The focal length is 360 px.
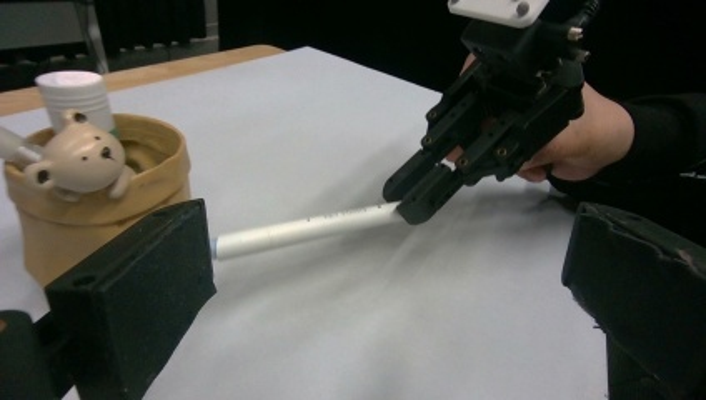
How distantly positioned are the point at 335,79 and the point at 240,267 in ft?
1.272

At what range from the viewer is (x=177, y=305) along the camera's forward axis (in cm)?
7.3

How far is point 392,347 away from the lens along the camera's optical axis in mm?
205

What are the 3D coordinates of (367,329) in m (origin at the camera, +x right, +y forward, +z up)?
(0.008, 0.212, -0.075)

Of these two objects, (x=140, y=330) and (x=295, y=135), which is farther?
(x=295, y=135)

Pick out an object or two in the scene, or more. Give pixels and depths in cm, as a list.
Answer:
- holder [75,220]: 15.5 cm

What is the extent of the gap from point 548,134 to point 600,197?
18.2cm

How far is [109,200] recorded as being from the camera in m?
0.156

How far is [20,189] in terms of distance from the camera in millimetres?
152

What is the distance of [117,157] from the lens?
5.78 inches

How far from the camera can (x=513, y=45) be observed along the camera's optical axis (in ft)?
0.639

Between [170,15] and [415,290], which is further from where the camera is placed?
[170,15]

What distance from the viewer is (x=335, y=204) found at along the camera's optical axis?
0.993ft

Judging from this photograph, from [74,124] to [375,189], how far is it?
22.9cm

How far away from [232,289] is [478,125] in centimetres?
19.5

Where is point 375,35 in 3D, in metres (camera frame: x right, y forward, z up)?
(0.077, 1.223, 0.558)

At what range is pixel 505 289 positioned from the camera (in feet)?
0.842

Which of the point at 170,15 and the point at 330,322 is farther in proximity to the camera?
the point at 170,15
